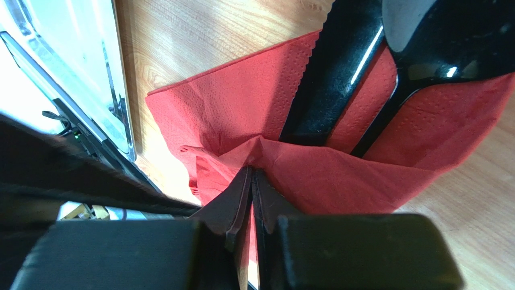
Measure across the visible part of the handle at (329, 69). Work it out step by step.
Physical size: about 1.9 cm
Edges: (309, 61), (359, 82)
Size in the image = sqrt((359 - 309)^2 + (82 - 61)^2) = 54 px
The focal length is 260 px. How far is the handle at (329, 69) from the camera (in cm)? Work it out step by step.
Depth = focal length * physical size / size in the image = 260 * 1.9 / 54 = 9.1 cm
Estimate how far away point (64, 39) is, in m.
0.26
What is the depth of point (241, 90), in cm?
12.4
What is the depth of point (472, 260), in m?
0.09
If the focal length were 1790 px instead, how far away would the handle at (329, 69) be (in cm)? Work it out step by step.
Depth = focal length * physical size / size in the image = 1790 * 1.9 / 54 = 63.0 cm
